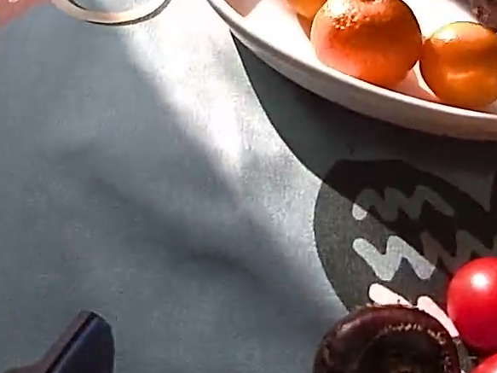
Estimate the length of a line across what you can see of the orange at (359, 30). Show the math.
Real size: about 4.5 cm
Edges: (316, 14), (420, 53)
Size in the image = sqrt((420 - 316)^2 + (53 - 14)^2) = 111 px
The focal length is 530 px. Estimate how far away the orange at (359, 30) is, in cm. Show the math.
Distance from the camera = focal length * real size / size in the image = 530 * 4.5 / 111 = 21.5 cm
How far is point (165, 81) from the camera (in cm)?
22.3
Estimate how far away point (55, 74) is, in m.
0.21
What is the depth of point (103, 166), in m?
0.19
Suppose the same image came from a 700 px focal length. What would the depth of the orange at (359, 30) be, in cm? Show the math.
Distance from the camera = focal length * real size / size in the image = 700 * 4.5 / 111 = 28.4 cm
